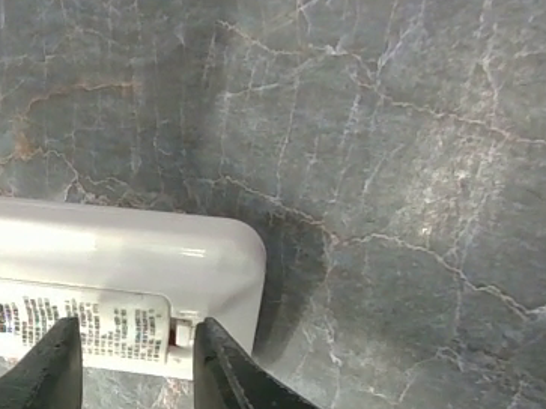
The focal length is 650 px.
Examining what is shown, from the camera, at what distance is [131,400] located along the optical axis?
217 mm

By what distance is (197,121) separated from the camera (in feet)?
0.620

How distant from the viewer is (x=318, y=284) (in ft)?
0.558

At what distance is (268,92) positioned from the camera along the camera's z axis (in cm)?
17.4

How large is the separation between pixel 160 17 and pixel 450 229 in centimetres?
10.4

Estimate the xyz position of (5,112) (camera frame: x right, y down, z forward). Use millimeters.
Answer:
(-106, -38, 248)

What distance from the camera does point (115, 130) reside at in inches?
8.27

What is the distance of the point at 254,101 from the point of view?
0.177m

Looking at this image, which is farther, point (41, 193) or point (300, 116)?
point (41, 193)

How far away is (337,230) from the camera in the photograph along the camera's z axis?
0.165 meters

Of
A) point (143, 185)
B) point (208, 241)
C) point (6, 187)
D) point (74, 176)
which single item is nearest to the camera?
point (208, 241)

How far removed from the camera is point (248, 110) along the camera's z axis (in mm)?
178

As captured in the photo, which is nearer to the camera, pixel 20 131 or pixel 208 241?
pixel 208 241

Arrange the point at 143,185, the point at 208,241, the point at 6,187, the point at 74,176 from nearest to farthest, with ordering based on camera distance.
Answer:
the point at 208,241
the point at 143,185
the point at 74,176
the point at 6,187

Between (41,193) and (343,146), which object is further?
(41,193)

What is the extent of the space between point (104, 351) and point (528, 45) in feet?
0.374

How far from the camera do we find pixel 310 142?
16.8cm

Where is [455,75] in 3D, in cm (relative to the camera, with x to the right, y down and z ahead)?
(3.7, -2.6, 14.7)

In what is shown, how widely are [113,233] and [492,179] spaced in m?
0.082

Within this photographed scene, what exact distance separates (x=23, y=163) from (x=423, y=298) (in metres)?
0.162

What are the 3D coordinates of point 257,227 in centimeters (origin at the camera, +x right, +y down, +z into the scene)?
(-0.5, 0.6, 17.9)

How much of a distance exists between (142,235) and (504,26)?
3.39 inches

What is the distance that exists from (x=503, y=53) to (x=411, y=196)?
0.111 ft
